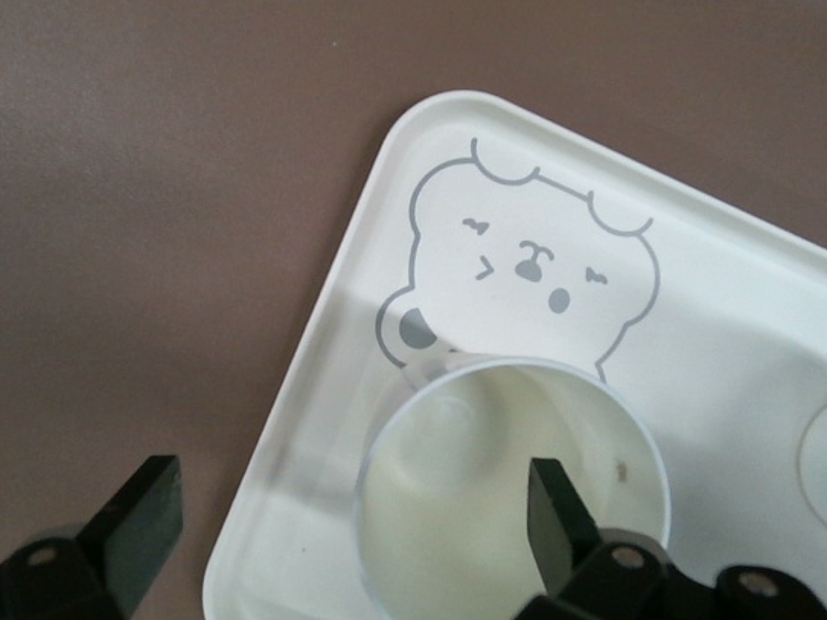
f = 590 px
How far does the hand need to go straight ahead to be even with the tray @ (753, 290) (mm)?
73 mm.

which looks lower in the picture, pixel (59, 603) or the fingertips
Pixel (59, 603).

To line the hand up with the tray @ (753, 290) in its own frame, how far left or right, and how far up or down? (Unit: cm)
15 cm right, 5 cm up.

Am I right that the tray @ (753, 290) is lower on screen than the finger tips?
No.

